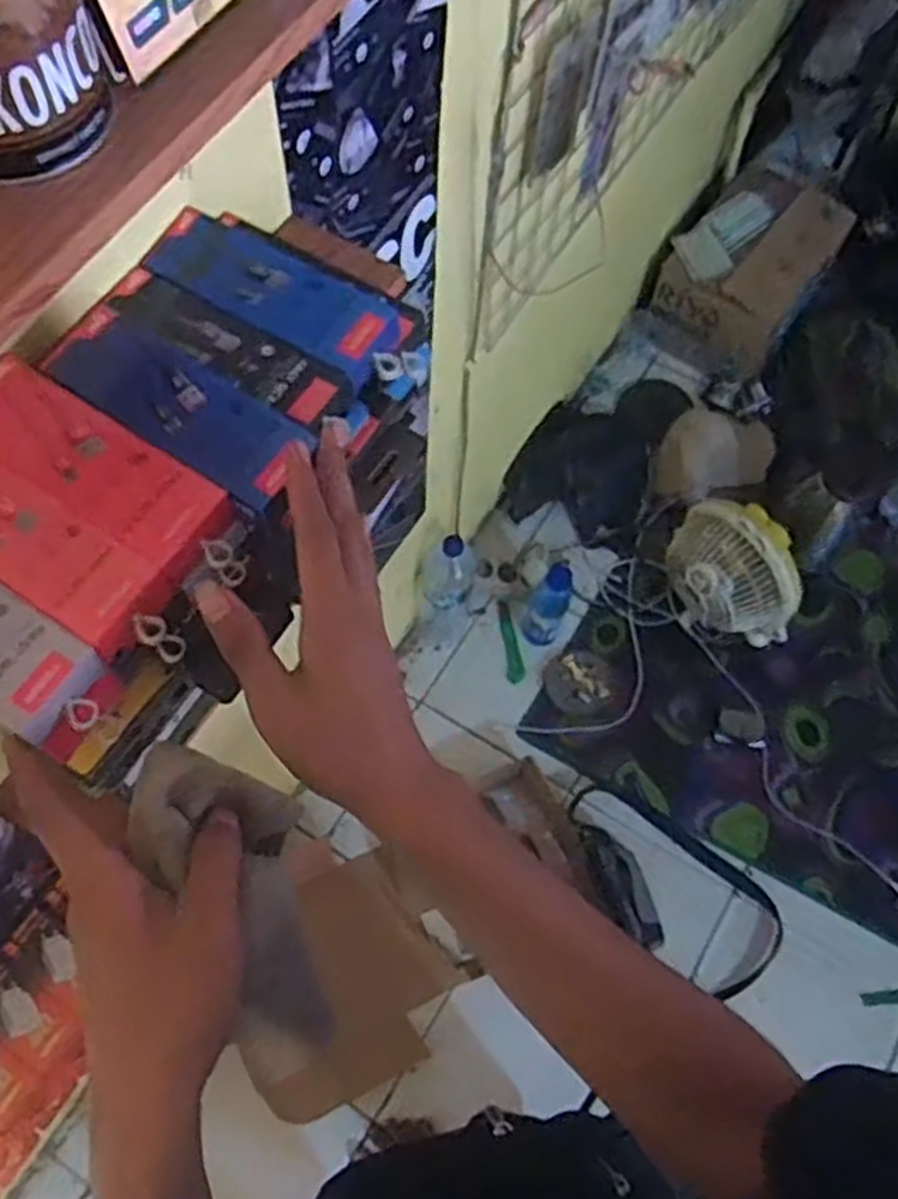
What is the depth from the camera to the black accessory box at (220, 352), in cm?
51.7
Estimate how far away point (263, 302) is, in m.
0.521
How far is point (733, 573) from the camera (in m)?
1.466
